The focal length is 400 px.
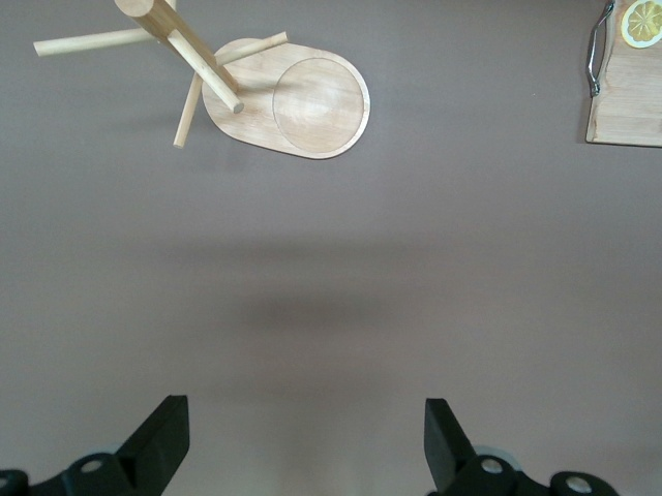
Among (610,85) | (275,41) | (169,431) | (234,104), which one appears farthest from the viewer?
(610,85)

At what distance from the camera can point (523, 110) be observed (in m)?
0.550

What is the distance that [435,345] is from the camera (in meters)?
0.617

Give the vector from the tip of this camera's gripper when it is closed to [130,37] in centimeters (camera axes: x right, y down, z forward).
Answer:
(-13.9, -22.0, 12.7)

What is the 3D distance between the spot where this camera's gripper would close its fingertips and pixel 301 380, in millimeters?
474

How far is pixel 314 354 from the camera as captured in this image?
60.9cm

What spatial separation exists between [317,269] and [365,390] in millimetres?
210

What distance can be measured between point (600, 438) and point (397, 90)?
0.659 m

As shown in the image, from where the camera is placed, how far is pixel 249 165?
1.791 feet

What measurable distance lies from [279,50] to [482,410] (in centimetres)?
61.8

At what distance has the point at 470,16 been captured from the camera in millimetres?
521

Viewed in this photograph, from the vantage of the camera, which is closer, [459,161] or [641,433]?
[459,161]

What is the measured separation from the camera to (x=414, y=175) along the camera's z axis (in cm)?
56.1

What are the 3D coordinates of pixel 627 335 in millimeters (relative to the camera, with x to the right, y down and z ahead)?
(467, 132, 633)

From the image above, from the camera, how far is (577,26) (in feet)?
1.743

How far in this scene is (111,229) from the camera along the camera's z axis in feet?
1.813

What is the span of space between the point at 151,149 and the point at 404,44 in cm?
36.4

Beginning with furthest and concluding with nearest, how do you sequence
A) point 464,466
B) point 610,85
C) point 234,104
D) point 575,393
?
point 575,393
point 610,85
point 234,104
point 464,466

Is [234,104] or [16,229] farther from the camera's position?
[16,229]

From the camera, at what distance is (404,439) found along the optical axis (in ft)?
2.130

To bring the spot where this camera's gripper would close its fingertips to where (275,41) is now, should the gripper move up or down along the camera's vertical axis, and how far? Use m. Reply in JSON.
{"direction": "up", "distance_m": 0.264}

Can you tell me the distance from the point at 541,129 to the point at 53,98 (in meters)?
0.655

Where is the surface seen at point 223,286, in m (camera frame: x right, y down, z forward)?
(-0.159, 0.050, 0.579)

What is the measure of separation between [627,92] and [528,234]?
0.225 meters

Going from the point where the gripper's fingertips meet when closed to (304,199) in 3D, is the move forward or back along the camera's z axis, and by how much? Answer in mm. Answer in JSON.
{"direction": "forward", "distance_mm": 395}

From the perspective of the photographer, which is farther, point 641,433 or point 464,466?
point 641,433

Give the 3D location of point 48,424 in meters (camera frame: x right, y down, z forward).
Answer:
(-0.437, 0.263, 0.608)
